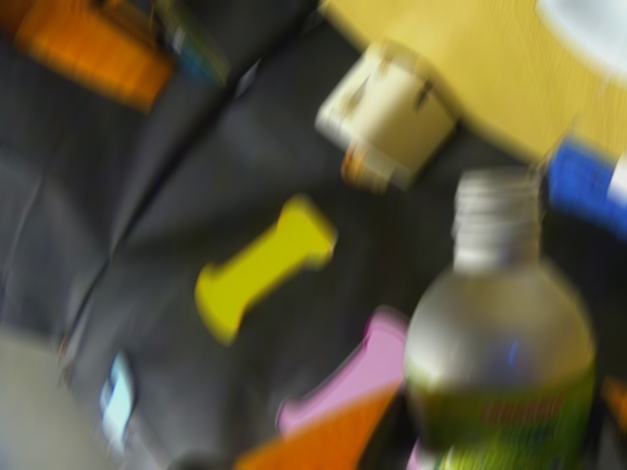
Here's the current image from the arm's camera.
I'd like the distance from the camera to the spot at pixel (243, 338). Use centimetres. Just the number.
64.3
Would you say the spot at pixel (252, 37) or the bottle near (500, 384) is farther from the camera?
spot at pixel (252, 37)
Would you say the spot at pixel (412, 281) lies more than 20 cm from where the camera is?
Yes
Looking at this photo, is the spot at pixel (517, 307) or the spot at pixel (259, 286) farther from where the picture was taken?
spot at pixel (259, 286)
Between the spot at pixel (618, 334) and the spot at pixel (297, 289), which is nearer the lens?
spot at pixel (618, 334)
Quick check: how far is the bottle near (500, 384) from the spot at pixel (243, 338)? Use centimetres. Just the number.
59.2
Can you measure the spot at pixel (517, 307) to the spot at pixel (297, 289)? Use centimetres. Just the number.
53.3
